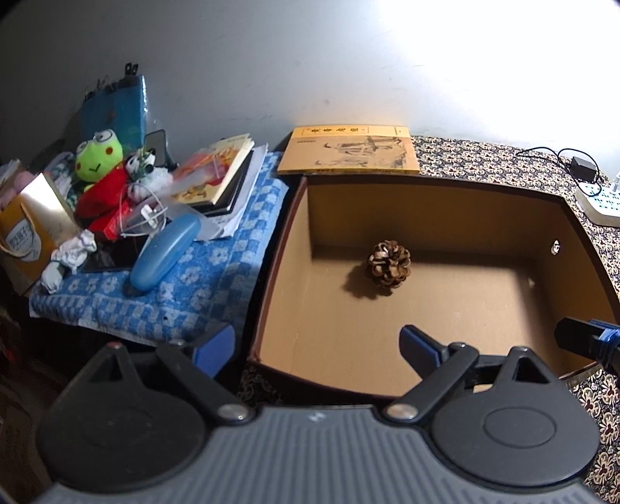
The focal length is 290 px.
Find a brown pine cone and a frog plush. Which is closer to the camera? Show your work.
Brown pine cone: at (389, 263), depth: about 29.9 cm
Frog plush: at (98, 153), depth: about 46.4 cm
Comparison: 29.9 < 46.4
Closer to the camera: brown pine cone
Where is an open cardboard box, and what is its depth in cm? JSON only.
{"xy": [426, 201], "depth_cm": 29.3}
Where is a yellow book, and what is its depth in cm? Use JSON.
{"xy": [350, 151], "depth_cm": 50.8}
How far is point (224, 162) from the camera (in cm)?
50.7
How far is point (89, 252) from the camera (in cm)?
43.0
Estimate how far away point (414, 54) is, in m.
0.44
